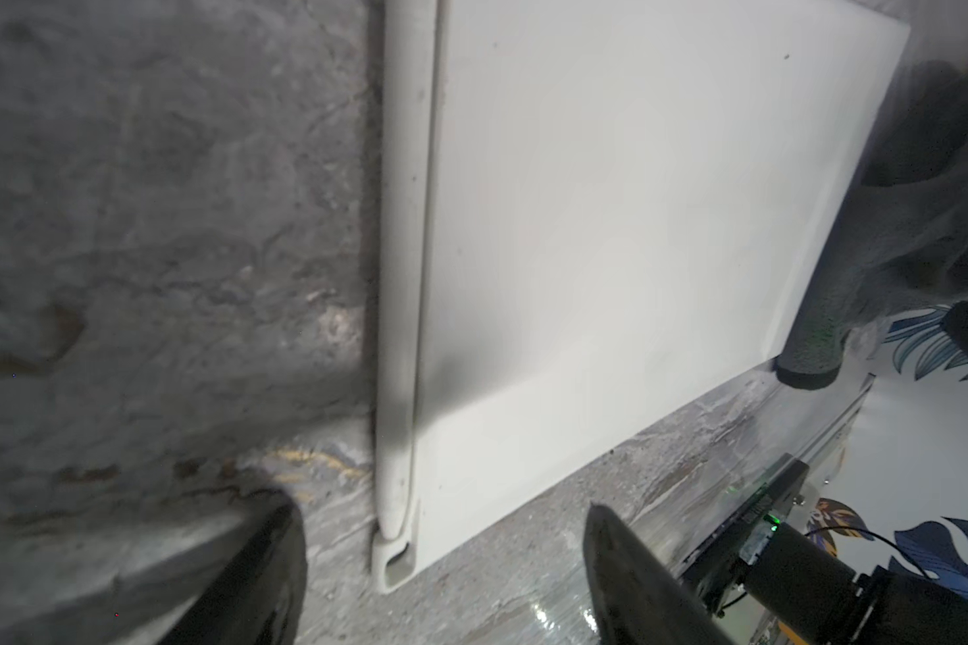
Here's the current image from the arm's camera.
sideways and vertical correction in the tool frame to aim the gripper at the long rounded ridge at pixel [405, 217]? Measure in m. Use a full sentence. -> To center the long rounded ridge at pixel [405, 217] on the tool axis, the gripper moves 0.01 meters to the left and 0.06 meters up.
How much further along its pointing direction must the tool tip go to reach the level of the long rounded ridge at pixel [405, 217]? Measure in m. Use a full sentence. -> In the gripper's forward direction, the gap from the tips to the long rounded ridge at pixel [405, 217] measures 0.02 meters.
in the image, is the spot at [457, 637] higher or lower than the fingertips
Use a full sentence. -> In the image, the spot at [457, 637] appears lower than the fingertips.
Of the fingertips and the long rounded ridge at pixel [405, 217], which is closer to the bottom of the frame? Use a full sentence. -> The fingertips are closer to the bottom edge than the long rounded ridge at pixel [405, 217].
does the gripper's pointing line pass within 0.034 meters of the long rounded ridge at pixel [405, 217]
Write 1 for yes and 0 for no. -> 0
